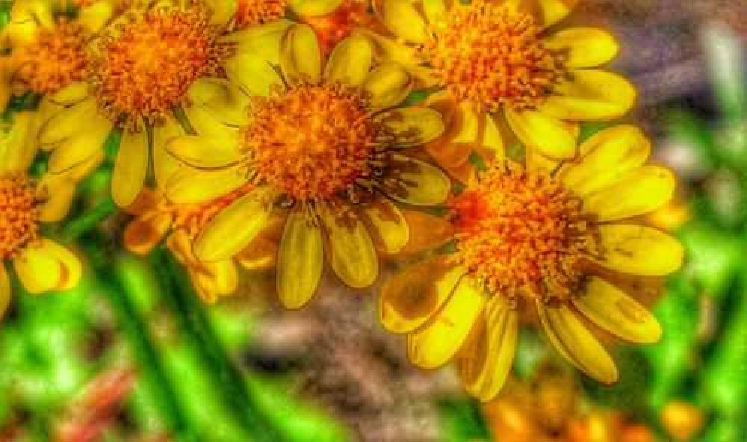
Q1. If I'm looking through this camera, how far away is the yellow petal at (299, 259)? In millimeters, please. Number only.
A1. 110

Q2. Let me know whether the flower disc floret at (523, 233) is farther from the camera than 200 mm. True or false?
A2. False

Q3. Could you estimate how far the yellow daisy-like flower at (540, 263) is from the camera? In millimeters, please. Number only.
A3. 106

Q4. What distance separates the spot at pixel (442, 141) from the camera? In millimeters, please. Number only.
A4. 111

Q5. Depth to the spot at pixel (359, 47), please. In millimeters, please. Number only.
A5. 114

Q6. The yellow petal at (299, 259) and the flower disc floret at (523, 233): distance? In millimeters, please. Number only.
A6. 17

Q7. Length of the straight line joining the spot at pixel (459, 76) and the yellow daisy-like flower at (540, 263)? In millimeters, please. Number only.
A7. 16

Q8. Give the depth of the spot at pixel (459, 76) relative to the camera. In millimeters, please. Number only.
A8. 112

